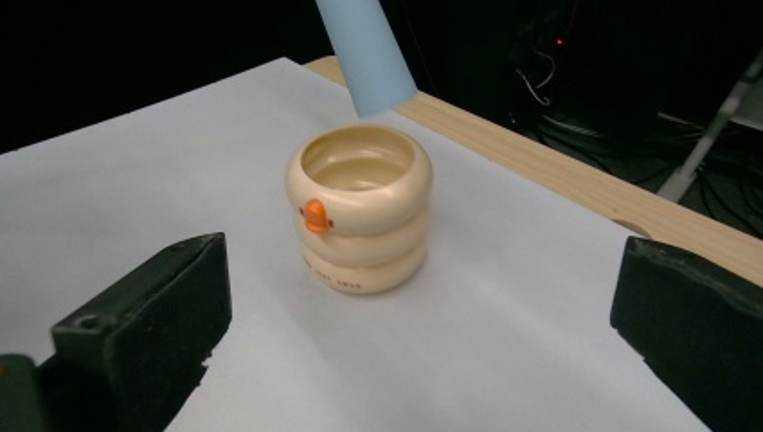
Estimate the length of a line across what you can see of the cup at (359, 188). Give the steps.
True span ≈ 12.8 cm
Edges: (359, 125), (359, 292)
Apparent span = 292 - 125 = 167 px
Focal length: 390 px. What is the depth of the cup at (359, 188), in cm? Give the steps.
Distance from the camera = focal length * true span / apparent span = 390 * 12.8 / 167 = 29.9 cm
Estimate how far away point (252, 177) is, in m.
0.41
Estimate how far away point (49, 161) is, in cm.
44.1
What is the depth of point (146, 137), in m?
0.47
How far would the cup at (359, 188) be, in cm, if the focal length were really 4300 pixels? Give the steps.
Distance from the camera = focal length * true span / apparent span = 4300 * 12.8 / 167 = 329.6 cm
